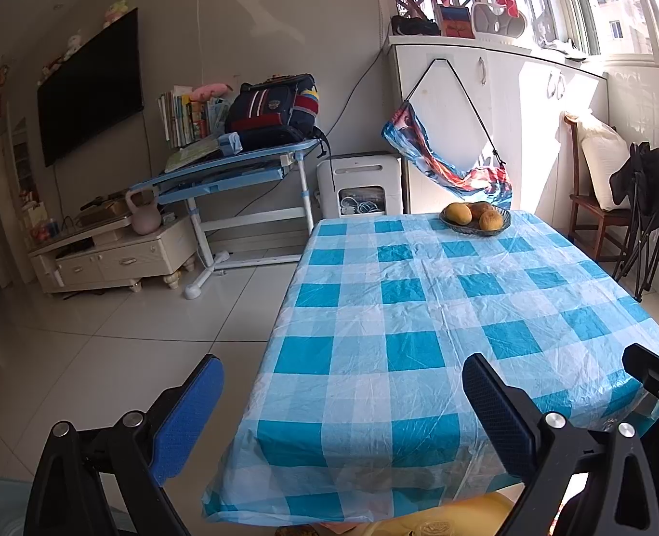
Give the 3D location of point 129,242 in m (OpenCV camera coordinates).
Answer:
(-1.056, -0.137, 1.306)

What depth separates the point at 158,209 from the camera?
4.514ft

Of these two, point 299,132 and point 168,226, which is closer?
point 299,132

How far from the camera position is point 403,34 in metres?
1.121

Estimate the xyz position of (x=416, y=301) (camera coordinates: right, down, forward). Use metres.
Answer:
(0.109, 0.041, 0.359)

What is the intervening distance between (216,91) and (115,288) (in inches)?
52.48

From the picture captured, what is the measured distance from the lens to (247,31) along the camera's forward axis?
1126 mm

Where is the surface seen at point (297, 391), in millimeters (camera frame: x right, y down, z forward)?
(-30, 113, 256)

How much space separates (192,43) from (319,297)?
64.31 inches

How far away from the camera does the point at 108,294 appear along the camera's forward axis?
150.3 cm

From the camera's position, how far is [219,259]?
62.82 inches

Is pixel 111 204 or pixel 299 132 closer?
pixel 299 132

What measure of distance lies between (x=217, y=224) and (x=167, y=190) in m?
0.351

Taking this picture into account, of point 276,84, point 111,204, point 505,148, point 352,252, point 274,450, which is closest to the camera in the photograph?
point 274,450

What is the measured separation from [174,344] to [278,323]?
909 millimetres

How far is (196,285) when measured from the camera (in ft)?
4.402

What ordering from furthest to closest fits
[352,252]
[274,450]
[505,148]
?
[505,148], [352,252], [274,450]

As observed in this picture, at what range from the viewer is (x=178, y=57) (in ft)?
3.849

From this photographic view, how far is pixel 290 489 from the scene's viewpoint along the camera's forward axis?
0.782ft

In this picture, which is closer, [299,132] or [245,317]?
[299,132]

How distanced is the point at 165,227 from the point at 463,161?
4.779 ft

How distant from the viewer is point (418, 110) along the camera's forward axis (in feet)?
3.503

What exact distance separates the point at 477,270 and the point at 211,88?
147.7 centimetres
